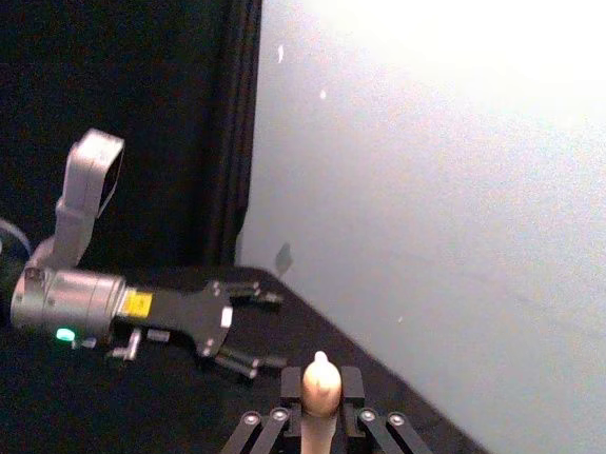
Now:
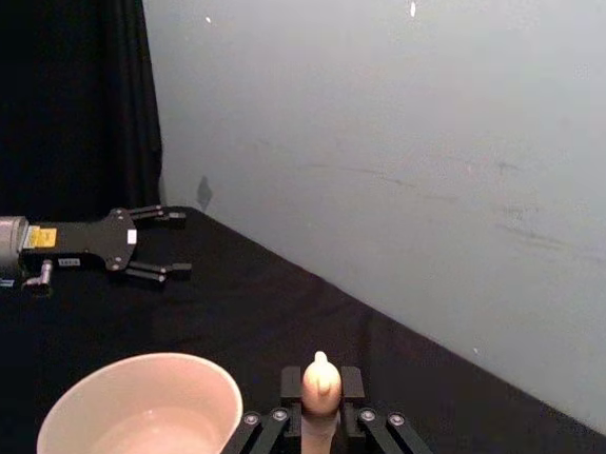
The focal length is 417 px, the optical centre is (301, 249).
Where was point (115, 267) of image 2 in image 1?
[205, 352]
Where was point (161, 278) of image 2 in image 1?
[252, 374]
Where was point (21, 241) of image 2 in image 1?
[116, 305]
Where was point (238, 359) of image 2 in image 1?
out of view
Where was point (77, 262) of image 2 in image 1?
[166, 338]
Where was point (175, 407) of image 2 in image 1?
out of view
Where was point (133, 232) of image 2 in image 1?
[228, 312]
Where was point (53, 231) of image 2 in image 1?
[148, 298]
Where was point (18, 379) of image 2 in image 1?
[75, 450]
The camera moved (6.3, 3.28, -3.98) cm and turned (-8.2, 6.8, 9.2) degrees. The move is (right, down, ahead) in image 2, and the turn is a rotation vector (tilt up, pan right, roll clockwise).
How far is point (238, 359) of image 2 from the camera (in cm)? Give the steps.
Same point in image 1: out of view, so can't triangulate
Estimated depth: about 46.0 cm
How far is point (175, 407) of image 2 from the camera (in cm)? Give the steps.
Same point in image 1: out of view, so can't triangulate
Estimated depth: about 34.2 cm
